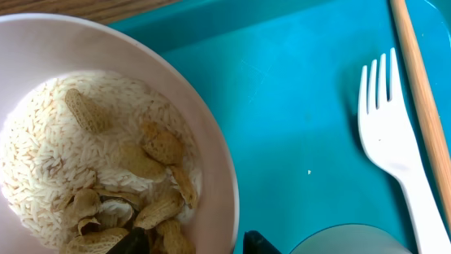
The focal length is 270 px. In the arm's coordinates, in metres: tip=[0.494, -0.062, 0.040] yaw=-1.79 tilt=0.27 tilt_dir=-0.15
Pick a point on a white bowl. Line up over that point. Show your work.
White bowl: pixel (15, 50)
Where the gripper would land: (195, 220)
Gap right in the image ≈ -0.058 m
Gap up in the image ≈ 0.065 m
Image right, in the arm's axes = (cos(yaw), sin(yaw)) = (cos(-1.79), sin(-1.79)) = (-0.217, -0.976)
Image up, in the arm's axes = (-sin(yaw), cos(yaw)) = (0.976, -0.217)
Move = gap right · image right + gap up · image up = -0.058 · (-0.217, -0.976) + 0.065 · (0.976, -0.217) = (0.076, 0.043) m
Target = tip + move = (0.494, -0.062) + (0.076, 0.043) = (0.570, -0.019) m
Distance to move = √(0.076² + 0.043²) = 0.087 m
Already lined up (within 0.02 m)? 0.087 ≥ 0.02, so no
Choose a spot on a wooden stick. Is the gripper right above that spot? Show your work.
Wooden stick: pixel (417, 73)
Where the gripper would land: (195, 220)
Gap right in the image ≈ 0.100 m
Gap up in the image ≈ 0.062 m
Image right, in the arm's axes = (cos(yaw), sin(yaw)) = (cos(-1.79), sin(-1.79)) = (-0.217, -0.976)
Image up, in the arm's axes = (-sin(yaw), cos(yaw)) = (0.976, -0.217)
Move = gap right · image right + gap up · image up = 0.100 · (-0.217, -0.976) + 0.062 · (0.976, -0.217) = (0.039, -0.111) m
Target = tip + move = (0.494, -0.062) + (0.039, -0.111) = (0.533, -0.173) m
Distance to move = √(0.039² + (-0.111)²) = 0.118 m
Lined up (within 0.02 m)? 0.118 ≥ 0.02, so no
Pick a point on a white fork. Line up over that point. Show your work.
White fork: pixel (388, 138)
Where the gripper would land: (195, 220)
Gap right in the image ≈ 0.090 m
Gap up in the image ≈ 0.032 m
Image right, in the arm's axes = (cos(yaw), sin(yaw)) = (cos(-1.79), sin(-1.79)) = (-0.217, -0.976)
Image up, in the arm's axes = (-sin(yaw), cos(yaw)) = (0.976, -0.217)
Move = gap right · image right + gap up · image up = 0.090 · (-0.217, -0.976) + 0.032 · (0.976, -0.217) = (0.012, -0.095) m
Target = tip + move = (0.494, -0.062) + (0.012, -0.095) = (0.506, -0.157) m
Distance to move = √(0.012² + (-0.095)²) = 0.096 m
Already lined up (within 0.02 m)? 0.096 ≥ 0.02, so no
